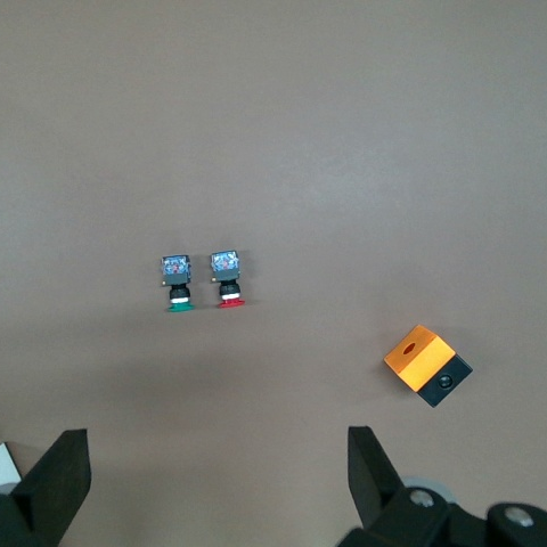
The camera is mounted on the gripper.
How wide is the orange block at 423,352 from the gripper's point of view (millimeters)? Roughly 71 millimeters.
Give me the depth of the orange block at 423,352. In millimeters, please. It's about 559 millimeters away.
